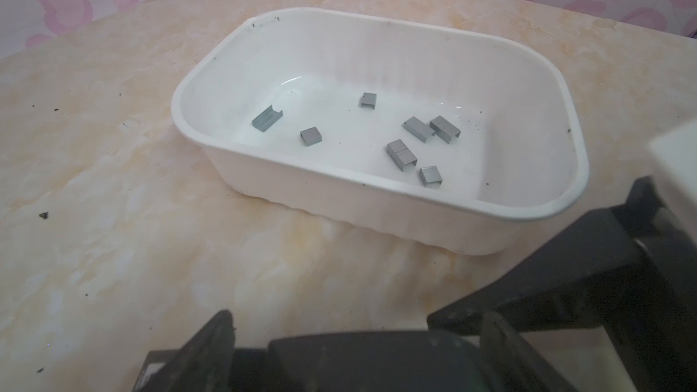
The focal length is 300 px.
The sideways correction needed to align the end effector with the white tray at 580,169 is twelve centimetres right.
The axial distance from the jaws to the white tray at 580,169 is seven centimetres.
